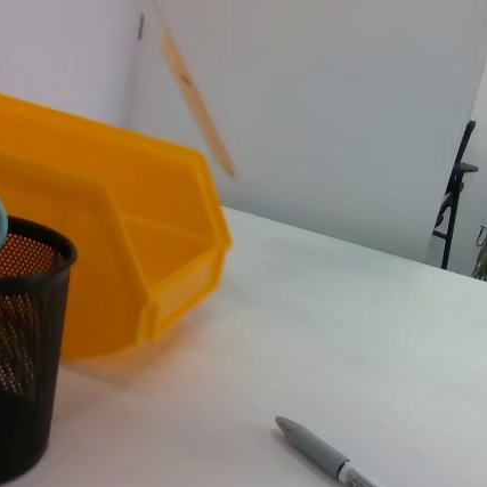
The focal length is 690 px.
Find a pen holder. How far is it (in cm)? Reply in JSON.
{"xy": [13, 355], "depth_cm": 29.7}
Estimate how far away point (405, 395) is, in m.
0.50
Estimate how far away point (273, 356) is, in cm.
50.2
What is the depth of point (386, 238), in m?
0.88
